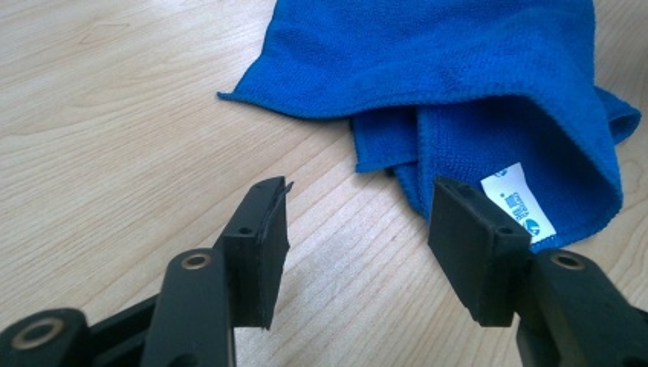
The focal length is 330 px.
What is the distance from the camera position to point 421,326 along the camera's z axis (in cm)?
12.6

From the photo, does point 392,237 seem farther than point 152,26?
No

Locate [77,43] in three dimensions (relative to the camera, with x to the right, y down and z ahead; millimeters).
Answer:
(-154, -87, 205)

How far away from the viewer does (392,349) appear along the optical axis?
121 millimetres

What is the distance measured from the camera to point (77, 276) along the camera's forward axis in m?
0.130

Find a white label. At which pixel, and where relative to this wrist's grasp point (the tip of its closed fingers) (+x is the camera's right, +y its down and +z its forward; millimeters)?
[515,202], offset (78, 1, 37)

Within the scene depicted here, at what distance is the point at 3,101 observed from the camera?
17.7cm

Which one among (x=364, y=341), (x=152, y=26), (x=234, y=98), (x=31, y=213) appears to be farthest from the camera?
(x=152, y=26)

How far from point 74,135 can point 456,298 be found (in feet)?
0.644

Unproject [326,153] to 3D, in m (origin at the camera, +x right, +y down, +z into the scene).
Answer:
(0.001, -0.015, 0.168)

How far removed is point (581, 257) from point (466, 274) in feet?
0.076

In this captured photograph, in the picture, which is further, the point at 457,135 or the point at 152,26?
the point at 152,26

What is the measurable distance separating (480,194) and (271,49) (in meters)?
0.160

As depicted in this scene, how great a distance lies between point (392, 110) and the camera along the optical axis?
0.548ft

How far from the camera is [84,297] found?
0.414 feet

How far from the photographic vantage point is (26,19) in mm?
216

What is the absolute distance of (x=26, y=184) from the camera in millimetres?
151

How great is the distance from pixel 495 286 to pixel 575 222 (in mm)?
102
